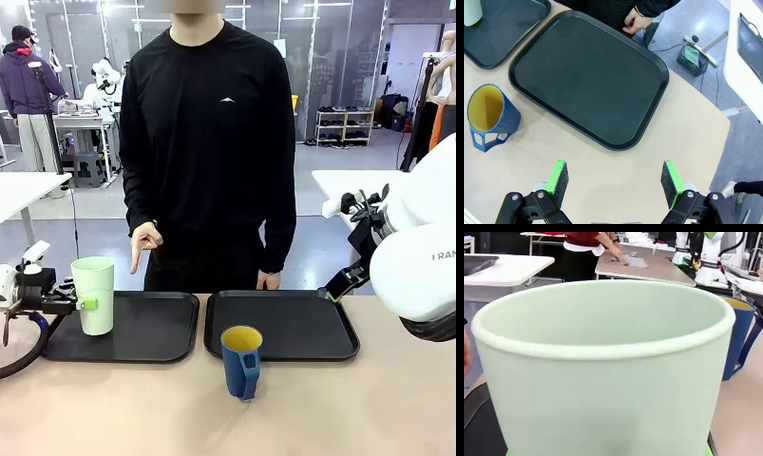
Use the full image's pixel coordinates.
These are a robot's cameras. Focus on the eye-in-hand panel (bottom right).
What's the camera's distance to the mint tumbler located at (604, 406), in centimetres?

Around 6.9 cm.

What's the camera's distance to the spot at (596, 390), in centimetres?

Around 6.7 cm.

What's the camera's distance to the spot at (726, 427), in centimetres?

Around 33.4 cm.

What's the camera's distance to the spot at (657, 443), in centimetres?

Around 7.8 cm.

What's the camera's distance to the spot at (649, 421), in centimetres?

Around 7.3 cm.

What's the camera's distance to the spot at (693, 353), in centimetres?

Around 7.0 cm.

